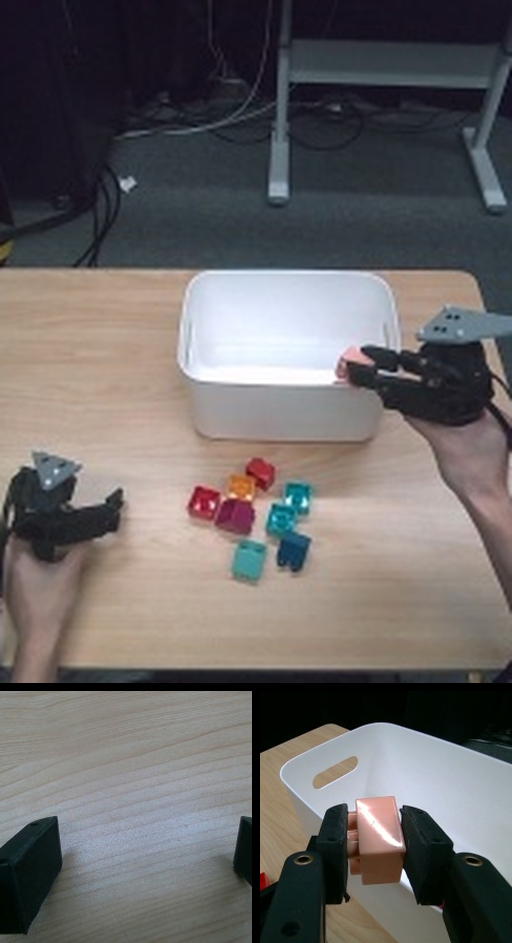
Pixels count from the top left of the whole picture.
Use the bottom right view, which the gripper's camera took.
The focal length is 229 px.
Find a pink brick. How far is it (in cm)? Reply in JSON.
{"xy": [375, 838], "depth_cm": 9.7}
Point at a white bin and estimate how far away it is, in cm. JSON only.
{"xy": [469, 790], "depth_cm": 27.9}
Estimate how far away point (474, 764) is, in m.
0.26
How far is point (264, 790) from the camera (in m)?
0.49
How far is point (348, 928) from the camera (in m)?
0.27
